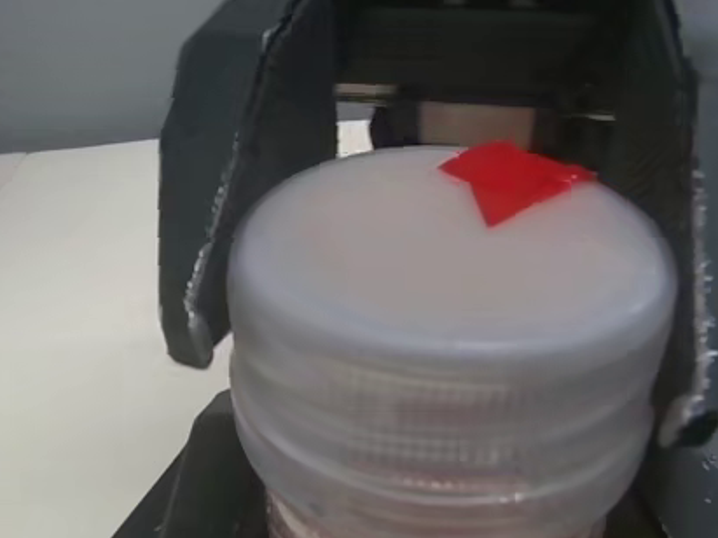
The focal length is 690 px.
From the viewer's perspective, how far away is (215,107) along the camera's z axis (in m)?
0.072

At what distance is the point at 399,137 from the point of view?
0.415 feet

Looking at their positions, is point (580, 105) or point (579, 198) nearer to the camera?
point (579, 198)

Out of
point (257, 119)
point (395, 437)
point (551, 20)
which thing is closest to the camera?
point (395, 437)

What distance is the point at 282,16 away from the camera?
8.4cm

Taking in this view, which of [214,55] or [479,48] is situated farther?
[479,48]

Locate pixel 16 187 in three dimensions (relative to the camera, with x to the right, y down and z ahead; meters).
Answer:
(-0.293, -0.069, 0.590)

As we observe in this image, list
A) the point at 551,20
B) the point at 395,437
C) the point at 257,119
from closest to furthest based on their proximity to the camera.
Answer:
the point at 395,437 → the point at 257,119 → the point at 551,20

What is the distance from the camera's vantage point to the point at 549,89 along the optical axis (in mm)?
113

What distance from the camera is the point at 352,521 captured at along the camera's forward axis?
54 mm

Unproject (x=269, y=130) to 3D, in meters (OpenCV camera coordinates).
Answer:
(-0.010, -0.015, 0.075)

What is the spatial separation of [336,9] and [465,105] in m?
0.026

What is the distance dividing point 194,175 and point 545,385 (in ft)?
0.126

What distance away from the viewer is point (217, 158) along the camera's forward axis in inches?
2.66

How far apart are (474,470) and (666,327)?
20mm

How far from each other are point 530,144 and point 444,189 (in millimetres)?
60

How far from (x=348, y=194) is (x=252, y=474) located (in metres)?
0.028

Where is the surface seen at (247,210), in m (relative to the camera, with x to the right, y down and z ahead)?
(-0.011, -0.006, 0.068)

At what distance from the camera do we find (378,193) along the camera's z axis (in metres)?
0.064

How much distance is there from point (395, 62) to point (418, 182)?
0.057m

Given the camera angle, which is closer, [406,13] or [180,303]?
[180,303]

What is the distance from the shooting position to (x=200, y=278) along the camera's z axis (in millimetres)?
61

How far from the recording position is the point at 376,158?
0.068 metres
